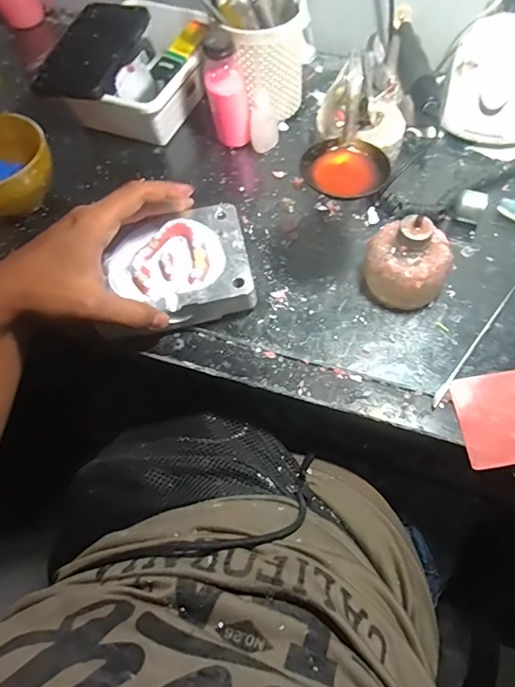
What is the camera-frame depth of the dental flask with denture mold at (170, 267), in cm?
41.2
